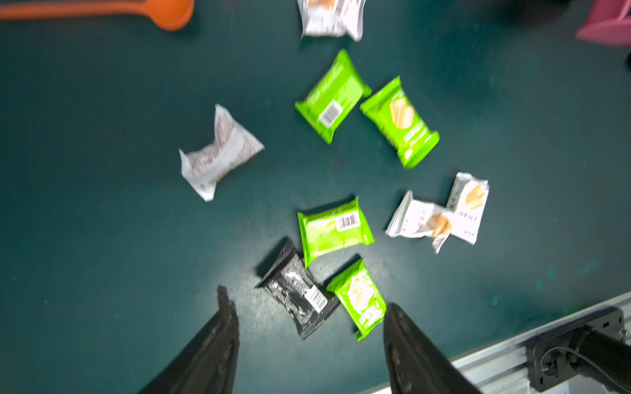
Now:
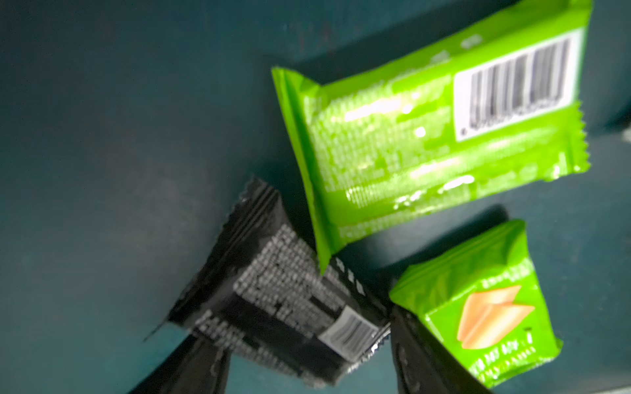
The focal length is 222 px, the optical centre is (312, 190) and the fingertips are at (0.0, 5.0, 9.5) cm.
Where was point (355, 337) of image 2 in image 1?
[316, 298]
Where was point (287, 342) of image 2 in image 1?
[295, 295]
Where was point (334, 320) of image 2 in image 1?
[309, 289]
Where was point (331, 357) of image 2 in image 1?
[308, 305]
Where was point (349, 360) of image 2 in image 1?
[314, 308]
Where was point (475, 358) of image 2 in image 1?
[359, 314]
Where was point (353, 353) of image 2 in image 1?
[316, 305]
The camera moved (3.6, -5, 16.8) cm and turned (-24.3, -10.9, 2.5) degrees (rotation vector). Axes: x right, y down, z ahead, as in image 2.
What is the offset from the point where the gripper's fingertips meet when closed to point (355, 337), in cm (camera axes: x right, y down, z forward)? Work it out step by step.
Same point in image 1: (316, 298)
Lens distortion: small
Without the rotation = (316, 298) rotated by (24.3, 10.9, -2.5) degrees = (359, 196)
Shift in y = 196 - 337 = -141 px
Pixels from centre = 196 - 190 = 6 px
Depth = (focal length × move down - pixels from centre × move ahead) / shift = (222 × (-5) - 6 × 16.8) / (-141) = (-1110 - 100.8) / (-141) = -1210.8 / (-141) = 8.6 cm
Right of the camera ≈ 1.7 cm
Down from the camera ≈ 5.4 cm
From the fingertips = (right, down, depth) - fingertips = (1.7, 5.4, 8.6) - (0.0, 5.0, 9.5) = (1.7, 0.4, -0.9) cm
If I closed now, would that point be between the fingertips? yes
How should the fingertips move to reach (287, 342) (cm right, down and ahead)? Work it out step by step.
Same point in image 1: (295, 295)
Lens distortion: small
Without the rotation = (295, 295) rotated by (24.3, 10.9, -2.5) degrees = (340, 194)
Shift in y = 194 - 342 = -148 px
Pixels from centre = 194 - 190 = 4 px
Depth = (focal length × move down - pixels from centre × move ahead) / shift = (222 × (-5) - 4 × 16.8) / (-148) = (-1110 - 67.2) / (-148) = -1177.2 / (-148) = 8.0 cm
Right of the camera ≈ -0.9 cm
Down from the camera ≈ 5.1 cm
From the fingertips = (right, down, depth) - fingertips = (-0.9, 5.1, 8.0) - (0.0, 5.0, 9.5) = (-0.9, 0.1, -1.5) cm
If I closed now, would that point be between the fingertips? yes
